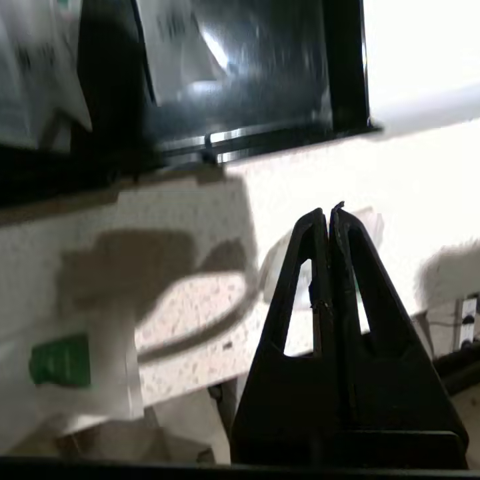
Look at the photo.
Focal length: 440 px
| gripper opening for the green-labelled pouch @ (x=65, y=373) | 29 mm |
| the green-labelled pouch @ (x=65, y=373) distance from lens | 223 mm |
